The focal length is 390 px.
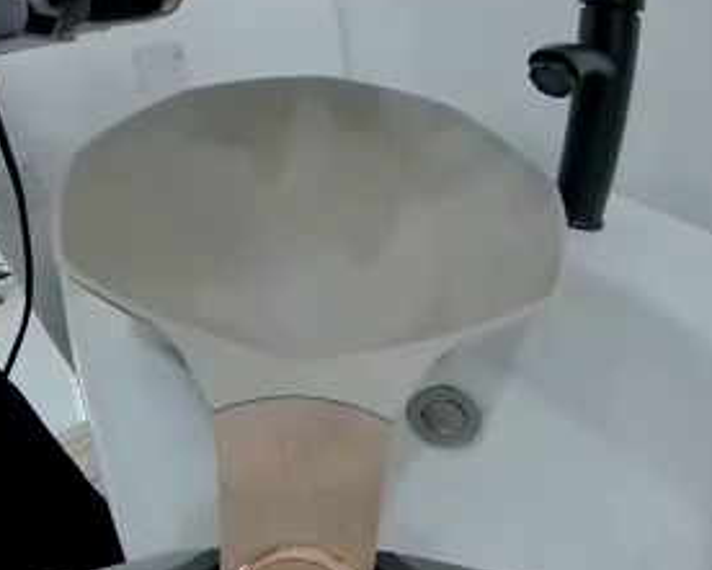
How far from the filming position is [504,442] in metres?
0.189

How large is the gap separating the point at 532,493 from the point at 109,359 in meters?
0.226

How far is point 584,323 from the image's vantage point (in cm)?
24.2

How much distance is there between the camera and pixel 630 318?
235mm

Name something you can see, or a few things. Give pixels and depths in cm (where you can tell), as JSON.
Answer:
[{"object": "black faucet", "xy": [589, 58], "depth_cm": 20.8}, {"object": "drain", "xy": [445, 413]}, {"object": "pale grey pan", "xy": [310, 217]}]

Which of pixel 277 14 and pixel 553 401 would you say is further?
pixel 277 14

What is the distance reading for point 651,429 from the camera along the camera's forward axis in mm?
185

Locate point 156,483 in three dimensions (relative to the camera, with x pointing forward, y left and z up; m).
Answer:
(0.124, 0.077, -0.075)

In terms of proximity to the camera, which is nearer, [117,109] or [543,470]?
[543,470]

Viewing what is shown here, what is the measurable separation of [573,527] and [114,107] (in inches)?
21.47

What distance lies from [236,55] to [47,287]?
0.369 metres

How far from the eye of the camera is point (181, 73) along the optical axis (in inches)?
16.57

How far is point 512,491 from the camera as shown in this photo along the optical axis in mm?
169

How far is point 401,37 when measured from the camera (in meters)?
0.458

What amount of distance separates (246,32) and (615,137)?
0.419 m

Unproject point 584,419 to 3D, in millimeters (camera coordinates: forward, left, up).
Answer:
(194, -127, -68)

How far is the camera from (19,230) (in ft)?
1.189

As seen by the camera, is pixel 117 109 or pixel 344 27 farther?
pixel 344 27
